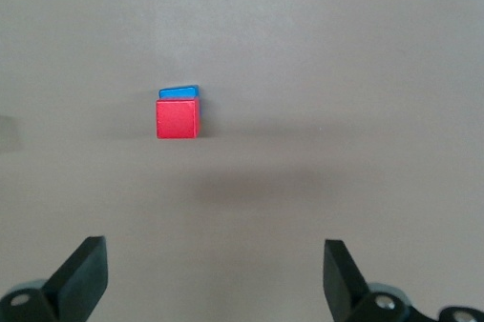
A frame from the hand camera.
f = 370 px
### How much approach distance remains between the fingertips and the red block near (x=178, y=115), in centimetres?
approximately 29.9 centimetres

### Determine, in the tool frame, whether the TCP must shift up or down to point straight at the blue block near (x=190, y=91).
up

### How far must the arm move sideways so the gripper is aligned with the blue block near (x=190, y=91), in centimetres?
left 5.8 centimetres

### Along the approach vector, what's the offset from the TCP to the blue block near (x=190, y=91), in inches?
approximately 13.9 inches

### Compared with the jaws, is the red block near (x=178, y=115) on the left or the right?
left

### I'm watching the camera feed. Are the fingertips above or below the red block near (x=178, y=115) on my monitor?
below

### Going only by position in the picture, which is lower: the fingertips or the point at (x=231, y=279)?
the point at (x=231, y=279)

